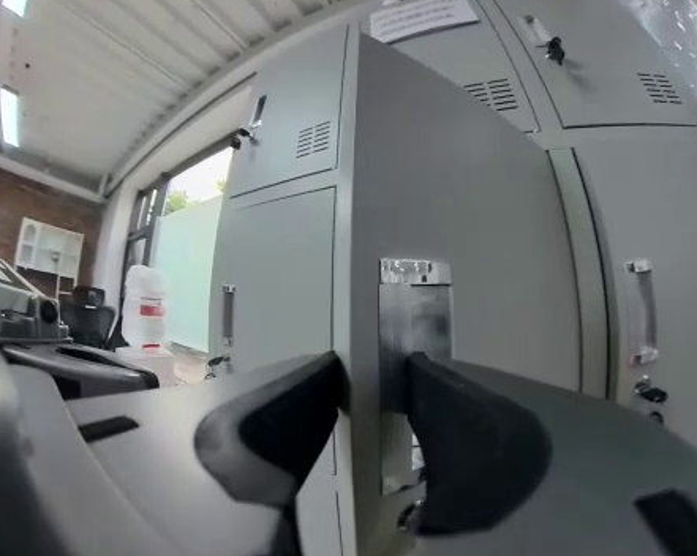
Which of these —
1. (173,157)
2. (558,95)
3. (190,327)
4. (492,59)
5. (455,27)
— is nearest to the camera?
(558,95)

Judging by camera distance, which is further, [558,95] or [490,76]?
[490,76]

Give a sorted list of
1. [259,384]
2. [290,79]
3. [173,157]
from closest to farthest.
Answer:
[259,384] → [290,79] → [173,157]

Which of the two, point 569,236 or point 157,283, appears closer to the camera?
point 569,236

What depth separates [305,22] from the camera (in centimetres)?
96.9

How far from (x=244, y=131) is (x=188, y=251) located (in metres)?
1.941

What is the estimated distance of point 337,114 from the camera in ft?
1.142

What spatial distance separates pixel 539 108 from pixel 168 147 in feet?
9.860

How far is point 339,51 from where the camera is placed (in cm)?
36.9

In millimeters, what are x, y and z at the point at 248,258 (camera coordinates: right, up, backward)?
(-175, 31, -408)

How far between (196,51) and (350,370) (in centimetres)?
235.0

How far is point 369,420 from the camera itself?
10.0cm

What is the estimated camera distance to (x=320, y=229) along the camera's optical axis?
340 mm

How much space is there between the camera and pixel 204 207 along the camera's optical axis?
190.4 centimetres

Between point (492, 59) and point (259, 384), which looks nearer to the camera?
point (259, 384)

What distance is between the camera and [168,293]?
4.313ft

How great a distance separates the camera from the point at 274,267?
376mm

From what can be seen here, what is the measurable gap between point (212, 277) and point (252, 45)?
186.6cm

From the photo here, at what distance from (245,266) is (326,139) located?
25.8 centimetres

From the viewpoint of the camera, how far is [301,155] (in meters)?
0.375

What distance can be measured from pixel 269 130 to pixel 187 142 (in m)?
2.315

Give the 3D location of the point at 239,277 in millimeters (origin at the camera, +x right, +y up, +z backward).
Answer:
(-194, -2, -415)

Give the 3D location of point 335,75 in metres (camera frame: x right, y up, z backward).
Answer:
(-0.035, 0.390, -0.363)
